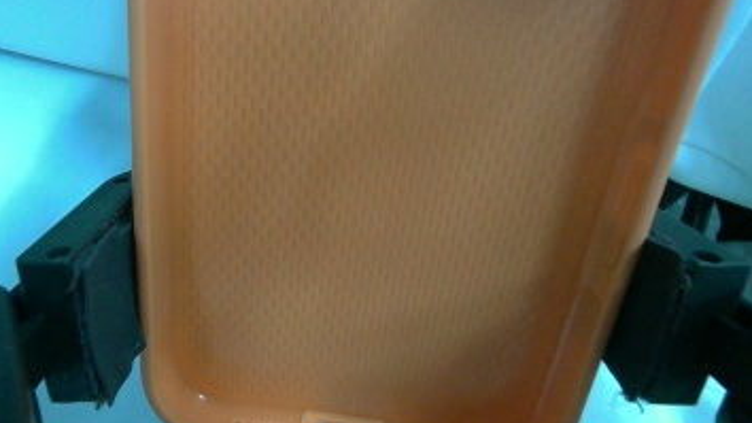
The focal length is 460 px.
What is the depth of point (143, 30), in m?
0.064
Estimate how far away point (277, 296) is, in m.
0.086
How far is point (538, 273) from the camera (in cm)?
7.8
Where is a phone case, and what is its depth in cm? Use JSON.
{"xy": [415, 83], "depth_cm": 7.4}
